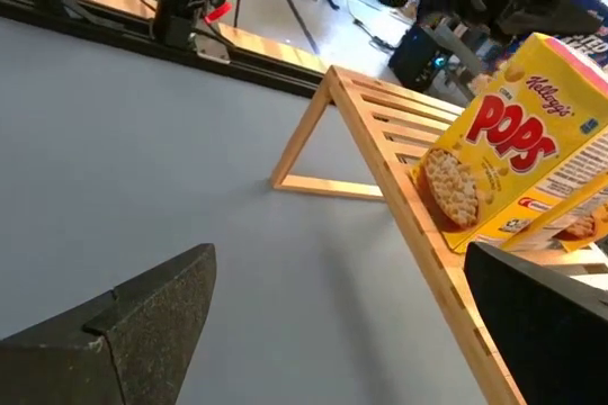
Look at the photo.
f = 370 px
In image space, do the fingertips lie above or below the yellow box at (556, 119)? Below
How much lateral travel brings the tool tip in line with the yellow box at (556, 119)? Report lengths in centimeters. 11.5 cm to the right
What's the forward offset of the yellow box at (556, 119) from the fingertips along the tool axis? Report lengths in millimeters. About 96 mm
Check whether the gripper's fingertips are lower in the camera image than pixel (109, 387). No
